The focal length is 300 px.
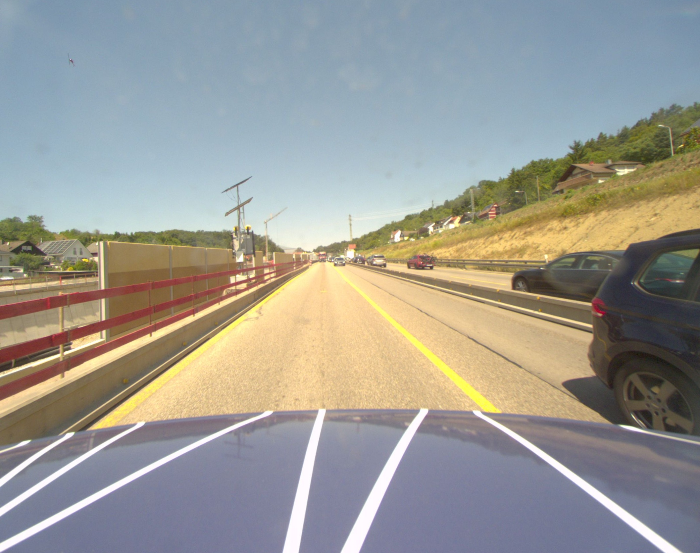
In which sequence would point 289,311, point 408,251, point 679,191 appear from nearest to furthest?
1. point 289,311
2. point 679,191
3. point 408,251

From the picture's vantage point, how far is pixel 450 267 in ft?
106

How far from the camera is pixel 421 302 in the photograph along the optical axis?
34.5 feet

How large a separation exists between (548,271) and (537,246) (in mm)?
27692

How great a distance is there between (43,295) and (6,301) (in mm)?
3826

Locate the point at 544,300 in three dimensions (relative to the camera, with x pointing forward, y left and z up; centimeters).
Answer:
(357, -211, -25)

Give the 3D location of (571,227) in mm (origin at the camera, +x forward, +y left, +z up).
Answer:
(26747, -18220, 4093)

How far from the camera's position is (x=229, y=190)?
657 inches

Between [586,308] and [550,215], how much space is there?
34133 millimetres

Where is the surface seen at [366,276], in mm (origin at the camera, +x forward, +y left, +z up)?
(22739, -1109, 5)

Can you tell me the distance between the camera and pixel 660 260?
2.55 meters

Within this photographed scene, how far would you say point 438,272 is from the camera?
2549 centimetres

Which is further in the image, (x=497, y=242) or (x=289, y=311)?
(x=497, y=242)

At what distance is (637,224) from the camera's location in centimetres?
2108

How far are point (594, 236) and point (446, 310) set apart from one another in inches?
820

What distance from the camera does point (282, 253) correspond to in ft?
191

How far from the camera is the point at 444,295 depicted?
1214 centimetres

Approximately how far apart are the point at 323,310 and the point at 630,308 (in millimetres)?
7208

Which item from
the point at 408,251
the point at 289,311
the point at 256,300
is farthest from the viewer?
the point at 408,251

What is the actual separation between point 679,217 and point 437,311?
19.6m

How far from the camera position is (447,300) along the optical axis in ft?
35.7

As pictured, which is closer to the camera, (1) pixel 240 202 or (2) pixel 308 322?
(2) pixel 308 322

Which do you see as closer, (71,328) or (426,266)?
(426,266)
